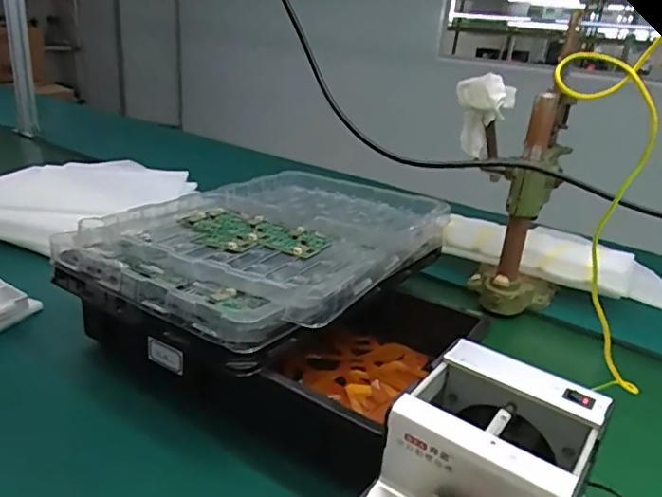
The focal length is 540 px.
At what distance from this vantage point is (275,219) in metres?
0.771

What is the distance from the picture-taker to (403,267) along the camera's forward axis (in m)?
0.733

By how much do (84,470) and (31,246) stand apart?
1.677 ft

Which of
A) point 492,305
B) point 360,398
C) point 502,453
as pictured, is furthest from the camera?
point 492,305

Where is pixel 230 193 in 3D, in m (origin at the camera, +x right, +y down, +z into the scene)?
(-0.156, -0.085, 0.841)

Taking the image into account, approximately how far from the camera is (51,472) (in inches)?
23.82

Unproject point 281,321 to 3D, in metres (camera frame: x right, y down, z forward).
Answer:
(-0.048, 0.069, 0.517)

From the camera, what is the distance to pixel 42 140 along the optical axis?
2.141 metres

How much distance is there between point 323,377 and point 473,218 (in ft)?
1.615

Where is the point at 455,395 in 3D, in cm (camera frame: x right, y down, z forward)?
(10.3, 12.0, 44.4)

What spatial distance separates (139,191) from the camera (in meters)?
1.328

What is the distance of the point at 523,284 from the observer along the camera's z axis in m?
0.834

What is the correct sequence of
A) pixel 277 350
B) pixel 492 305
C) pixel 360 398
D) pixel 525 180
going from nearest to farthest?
1. pixel 277 350
2. pixel 360 398
3. pixel 525 180
4. pixel 492 305

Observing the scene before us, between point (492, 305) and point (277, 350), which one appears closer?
point (277, 350)

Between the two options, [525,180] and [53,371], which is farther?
[525,180]

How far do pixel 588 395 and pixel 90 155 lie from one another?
191.3cm

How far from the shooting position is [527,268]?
86.8cm

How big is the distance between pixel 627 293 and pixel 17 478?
864 millimetres

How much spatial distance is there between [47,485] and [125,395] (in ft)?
0.394

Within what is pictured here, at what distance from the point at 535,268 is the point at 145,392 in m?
0.605

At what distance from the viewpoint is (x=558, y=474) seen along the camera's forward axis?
0.325 m

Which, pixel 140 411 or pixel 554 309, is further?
pixel 554 309

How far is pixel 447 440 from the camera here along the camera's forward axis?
35.5 centimetres
